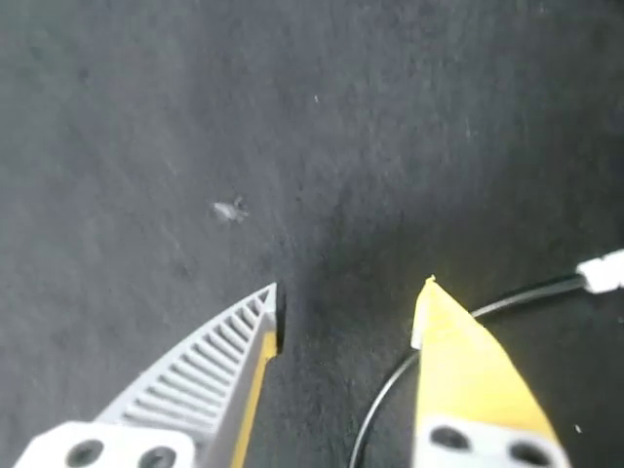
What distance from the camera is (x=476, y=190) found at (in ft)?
0.440

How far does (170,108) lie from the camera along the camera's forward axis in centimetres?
14.0

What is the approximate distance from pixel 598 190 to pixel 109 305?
156 millimetres

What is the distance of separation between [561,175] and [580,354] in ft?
0.180

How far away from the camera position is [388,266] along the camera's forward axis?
5.45 inches

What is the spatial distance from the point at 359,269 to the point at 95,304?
0.289ft

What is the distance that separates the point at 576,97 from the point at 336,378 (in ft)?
0.366

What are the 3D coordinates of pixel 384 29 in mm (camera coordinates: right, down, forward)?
(25, -59, 132)

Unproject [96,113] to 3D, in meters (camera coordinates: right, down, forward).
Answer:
(-0.065, -0.037, 0.142)

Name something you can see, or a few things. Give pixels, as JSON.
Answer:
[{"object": "black cord", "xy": [506, 300]}]

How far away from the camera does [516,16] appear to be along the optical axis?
128 mm

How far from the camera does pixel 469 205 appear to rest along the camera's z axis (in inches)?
5.30

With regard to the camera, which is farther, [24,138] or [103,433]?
[24,138]

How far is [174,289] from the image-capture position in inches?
5.72

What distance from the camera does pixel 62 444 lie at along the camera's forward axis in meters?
0.070

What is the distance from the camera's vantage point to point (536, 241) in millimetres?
134

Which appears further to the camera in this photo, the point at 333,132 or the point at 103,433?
the point at 333,132
